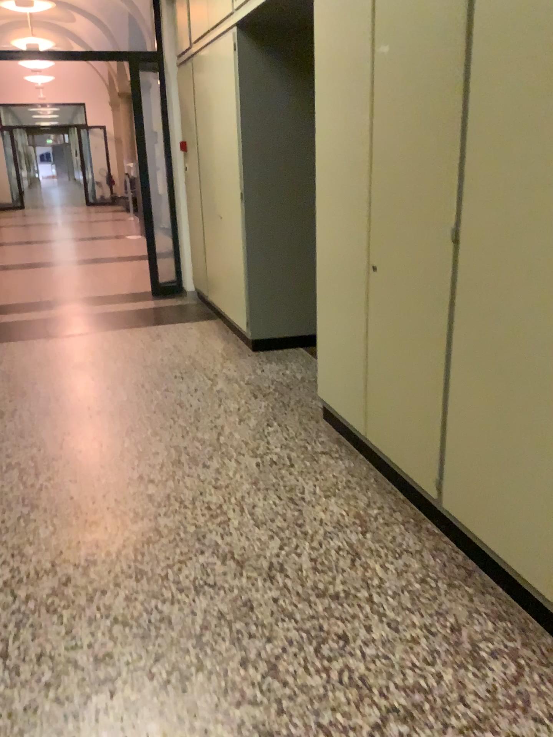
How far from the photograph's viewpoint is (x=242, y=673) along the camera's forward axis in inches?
70.9

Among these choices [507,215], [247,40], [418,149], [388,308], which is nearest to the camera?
[507,215]

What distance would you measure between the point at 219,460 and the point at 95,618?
112 cm

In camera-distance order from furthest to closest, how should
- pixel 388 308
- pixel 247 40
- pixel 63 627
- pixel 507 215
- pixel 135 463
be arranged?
1. pixel 247 40
2. pixel 135 463
3. pixel 388 308
4. pixel 63 627
5. pixel 507 215

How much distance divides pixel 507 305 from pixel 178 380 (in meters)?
2.66

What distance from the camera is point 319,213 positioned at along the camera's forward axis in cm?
297

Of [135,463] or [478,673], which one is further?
[135,463]

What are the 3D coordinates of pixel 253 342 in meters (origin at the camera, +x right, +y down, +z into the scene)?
(-0.16, -0.13, 4.62)

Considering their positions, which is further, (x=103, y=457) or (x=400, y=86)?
(x=103, y=457)

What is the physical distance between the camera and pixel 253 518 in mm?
2553

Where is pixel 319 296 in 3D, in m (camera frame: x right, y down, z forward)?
(0.23, -0.33, 3.15)

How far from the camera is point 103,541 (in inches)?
96.0

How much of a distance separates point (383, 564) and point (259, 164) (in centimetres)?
294

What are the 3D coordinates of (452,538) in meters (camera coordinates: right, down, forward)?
(0.66, 0.67, 2.31)

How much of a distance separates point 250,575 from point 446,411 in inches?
35.9

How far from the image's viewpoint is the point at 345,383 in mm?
3037

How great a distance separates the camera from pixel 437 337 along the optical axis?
2.18m

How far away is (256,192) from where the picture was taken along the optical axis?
430 centimetres

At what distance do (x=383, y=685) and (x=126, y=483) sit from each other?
1.54 m

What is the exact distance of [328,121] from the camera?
9.07ft

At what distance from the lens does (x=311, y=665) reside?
1818mm

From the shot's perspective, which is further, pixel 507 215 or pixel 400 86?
pixel 400 86

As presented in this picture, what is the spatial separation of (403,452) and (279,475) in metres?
0.63
